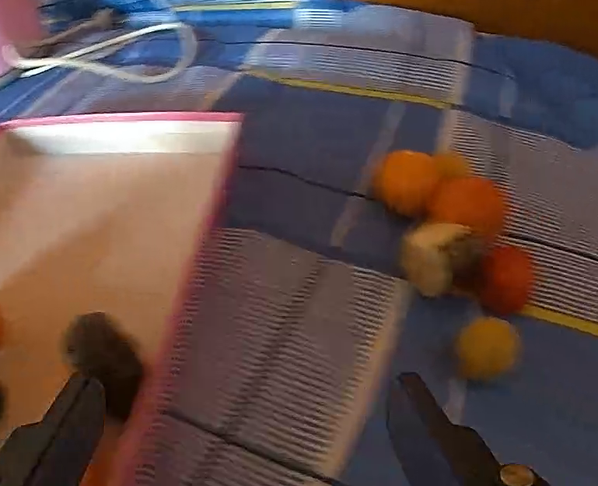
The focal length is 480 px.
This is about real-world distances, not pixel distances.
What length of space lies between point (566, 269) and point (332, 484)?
161mm

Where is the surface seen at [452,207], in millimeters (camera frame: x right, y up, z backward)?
(74, 17, -222)

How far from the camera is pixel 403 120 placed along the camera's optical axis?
320 mm

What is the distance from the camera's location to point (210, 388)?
0.188 meters

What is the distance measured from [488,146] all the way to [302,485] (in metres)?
0.238

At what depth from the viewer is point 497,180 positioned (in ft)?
0.894

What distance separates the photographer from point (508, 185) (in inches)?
10.57

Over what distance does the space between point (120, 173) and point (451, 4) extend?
34.8 cm

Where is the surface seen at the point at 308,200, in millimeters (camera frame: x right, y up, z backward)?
(5, 24, -270)

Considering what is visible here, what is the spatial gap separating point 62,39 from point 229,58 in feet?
0.823

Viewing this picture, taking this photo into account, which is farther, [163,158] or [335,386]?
[163,158]

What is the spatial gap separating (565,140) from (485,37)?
14.5cm

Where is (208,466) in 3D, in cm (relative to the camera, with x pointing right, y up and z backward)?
(-3.3, -8.4, -16.3)

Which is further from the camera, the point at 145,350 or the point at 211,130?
the point at 211,130

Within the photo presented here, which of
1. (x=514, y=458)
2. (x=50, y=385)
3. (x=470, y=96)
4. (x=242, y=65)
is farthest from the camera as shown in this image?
(x=242, y=65)

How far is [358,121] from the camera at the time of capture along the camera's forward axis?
0.322 meters

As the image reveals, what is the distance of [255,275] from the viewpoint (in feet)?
0.757

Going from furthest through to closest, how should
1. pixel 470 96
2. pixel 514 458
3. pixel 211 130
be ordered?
pixel 470 96, pixel 211 130, pixel 514 458

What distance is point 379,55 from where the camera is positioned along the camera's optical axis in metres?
0.362

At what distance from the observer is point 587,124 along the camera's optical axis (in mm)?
298

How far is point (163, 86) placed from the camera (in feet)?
1.220

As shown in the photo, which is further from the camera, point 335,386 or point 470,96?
point 470,96

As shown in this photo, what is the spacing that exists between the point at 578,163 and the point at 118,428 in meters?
0.309
